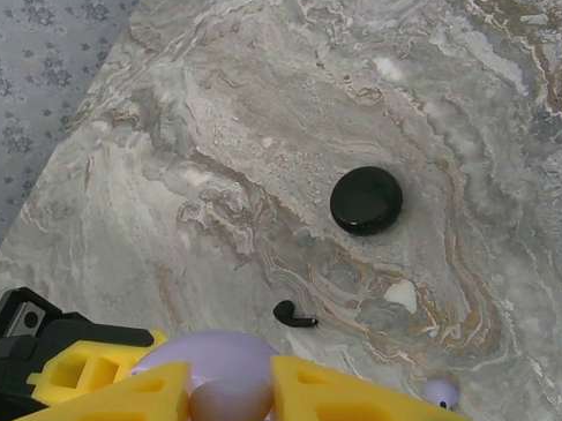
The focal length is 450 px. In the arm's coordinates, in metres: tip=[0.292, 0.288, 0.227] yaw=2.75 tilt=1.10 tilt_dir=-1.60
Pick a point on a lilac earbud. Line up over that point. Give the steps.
Lilac earbud: at (440, 392)
Going straight down, the gripper lands at: (230, 379)
Error right in the picture ~ -0.001 m
Error up in the picture ~ 0.020 m, after correcting for the viewing angle (in raw pixels, the point is below the landing spot)
Picture right, in the arm's axes = (cos(yaw), sin(yaw)) = (cos(2.75), sin(2.75)) = (-0.924, 0.382)
Picture up, in the arm's axes = (-sin(yaw), cos(yaw)) = (-0.382, -0.924)
Move = error right * picture right + error up * picture up = -0.001 * (-0.924, 0.382) + 0.020 * (-0.382, -0.924) = (-0.007, -0.019) m
New position = tip + move = (0.292, 0.288) + (-0.007, -0.019) = (0.285, 0.269) m
Distance to move = sqrt((-0.007)**2 + (-0.019)**2) = 0.02025 m
Lined up already (within 0.02 m)? 0.02025 >= 0.02, so no
